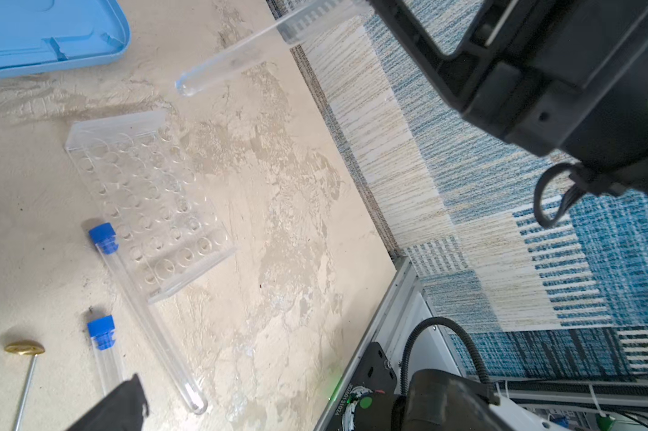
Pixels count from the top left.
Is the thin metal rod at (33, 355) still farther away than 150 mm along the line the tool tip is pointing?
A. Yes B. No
B. No
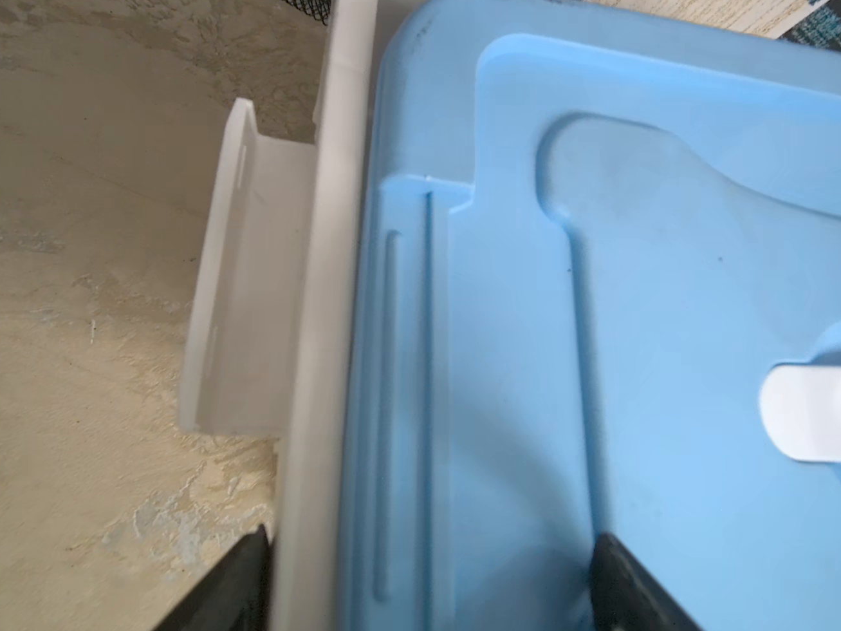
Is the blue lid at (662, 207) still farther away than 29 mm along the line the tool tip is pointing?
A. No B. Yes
B. Yes
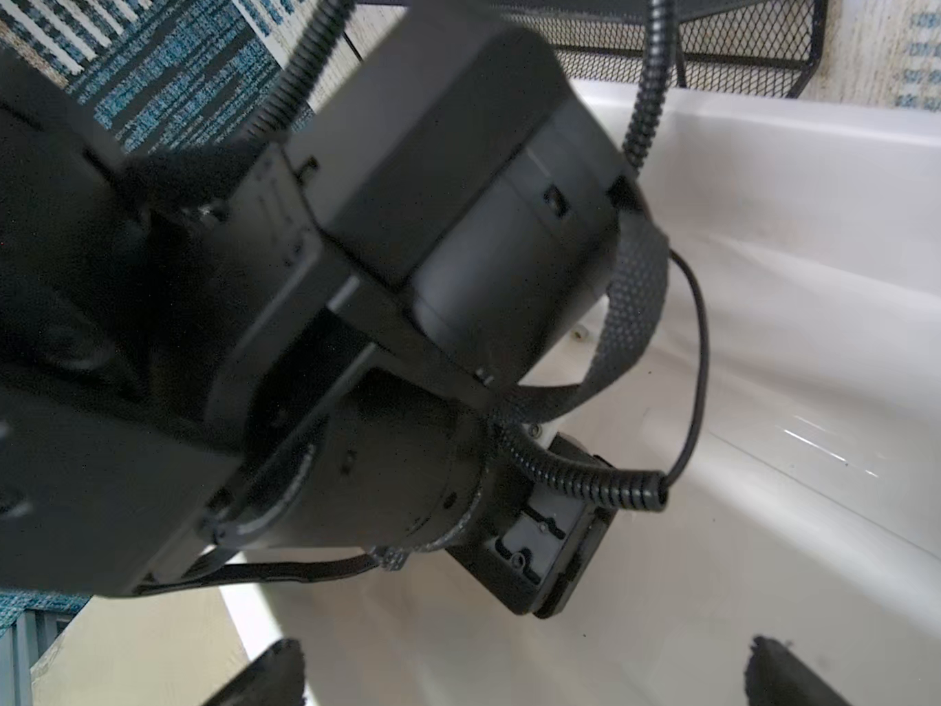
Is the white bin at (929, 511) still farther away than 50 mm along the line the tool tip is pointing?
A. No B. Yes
B. Yes
